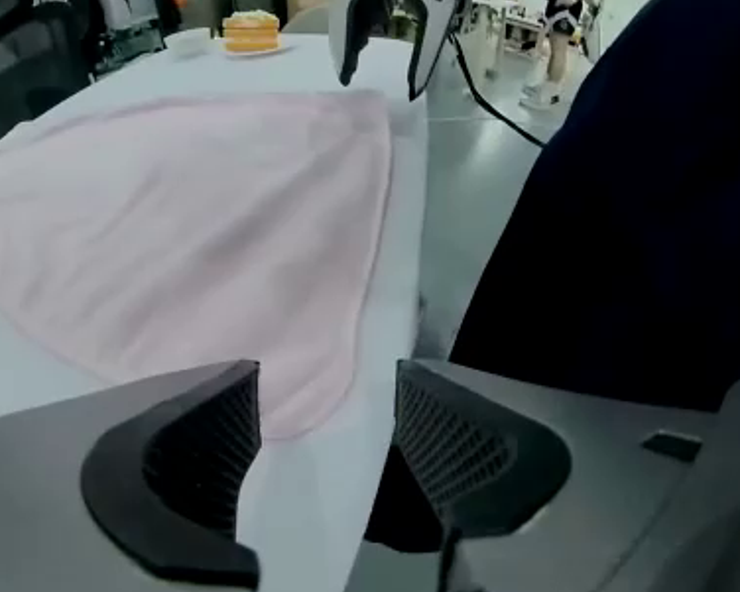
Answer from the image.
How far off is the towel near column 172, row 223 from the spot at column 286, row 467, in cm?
Around 16.8 cm

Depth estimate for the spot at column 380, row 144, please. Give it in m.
Around 0.244 m

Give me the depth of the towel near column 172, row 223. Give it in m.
Around 0.176 m

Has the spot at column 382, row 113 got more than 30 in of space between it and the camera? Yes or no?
No

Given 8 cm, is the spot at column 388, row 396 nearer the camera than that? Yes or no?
No

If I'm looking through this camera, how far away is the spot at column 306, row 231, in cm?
Around 18.5 cm

